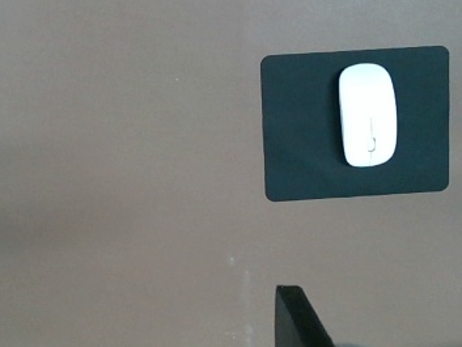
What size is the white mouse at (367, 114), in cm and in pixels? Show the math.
Physical span ≈ 11.1 cm
Opposite edges: (364, 63), (372, 166)
Apparent span = √((372 - 364)² + (166 - 63)²) = 103 px
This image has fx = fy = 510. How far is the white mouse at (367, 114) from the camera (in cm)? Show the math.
Depth = focal length × physical span / apparent span = 510 × 11.1 / 103 = 55.0 cm
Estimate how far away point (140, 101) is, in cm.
55.0
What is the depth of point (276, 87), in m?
0.549
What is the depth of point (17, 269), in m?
0.570
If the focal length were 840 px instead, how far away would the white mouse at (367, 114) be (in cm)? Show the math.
Depth = focal length × physical span / apparent span = 840 × 11.1 / 103 = 90.5 cm
